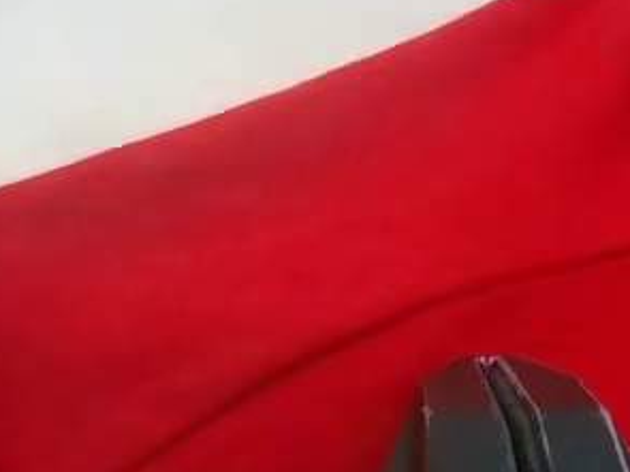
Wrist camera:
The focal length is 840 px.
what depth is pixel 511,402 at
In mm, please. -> About 74 millimetres.
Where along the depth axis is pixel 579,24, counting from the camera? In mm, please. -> About 135 millimetres.
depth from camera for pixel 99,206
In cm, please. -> It's 11.6 centimetres away.
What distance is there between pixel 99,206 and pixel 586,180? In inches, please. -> ~2.6 inches
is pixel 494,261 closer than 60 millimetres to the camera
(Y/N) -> N
